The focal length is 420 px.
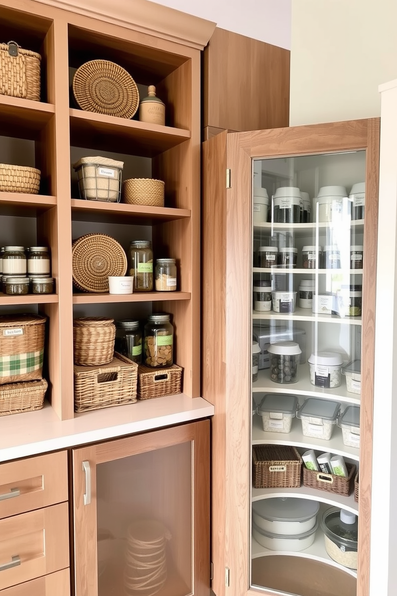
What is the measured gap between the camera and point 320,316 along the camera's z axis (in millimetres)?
1520

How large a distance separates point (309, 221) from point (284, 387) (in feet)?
2.05

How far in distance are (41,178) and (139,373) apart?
866 mm

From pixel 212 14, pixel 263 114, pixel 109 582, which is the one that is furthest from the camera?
pixel 212 14

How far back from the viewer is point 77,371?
1.54m

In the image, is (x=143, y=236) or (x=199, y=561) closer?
(x=199, y=561)

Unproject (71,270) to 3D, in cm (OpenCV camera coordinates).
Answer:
(-44, -9, 145)

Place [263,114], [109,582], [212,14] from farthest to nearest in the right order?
[212,14] > [263,114] > [109,582]

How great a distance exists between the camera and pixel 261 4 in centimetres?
223

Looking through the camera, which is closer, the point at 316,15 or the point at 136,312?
the point at 316,15

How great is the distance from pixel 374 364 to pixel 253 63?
1.28 meters

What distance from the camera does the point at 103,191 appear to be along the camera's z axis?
5.01 ft

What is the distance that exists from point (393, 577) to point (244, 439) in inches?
23.1

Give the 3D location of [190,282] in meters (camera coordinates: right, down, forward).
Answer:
(-0.03, -0.06, 1.66)

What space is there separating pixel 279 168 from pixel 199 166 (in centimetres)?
35

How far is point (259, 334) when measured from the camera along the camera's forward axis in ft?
5.08

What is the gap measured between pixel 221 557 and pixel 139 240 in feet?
4.31

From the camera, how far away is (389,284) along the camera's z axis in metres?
1.21

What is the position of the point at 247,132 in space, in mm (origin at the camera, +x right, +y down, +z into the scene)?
(169, -566, 1432)

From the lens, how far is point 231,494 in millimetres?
1541

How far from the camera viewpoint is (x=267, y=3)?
2.25 meters

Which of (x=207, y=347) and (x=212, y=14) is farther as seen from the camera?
(x=212, y=14)

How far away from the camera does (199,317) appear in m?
1.70
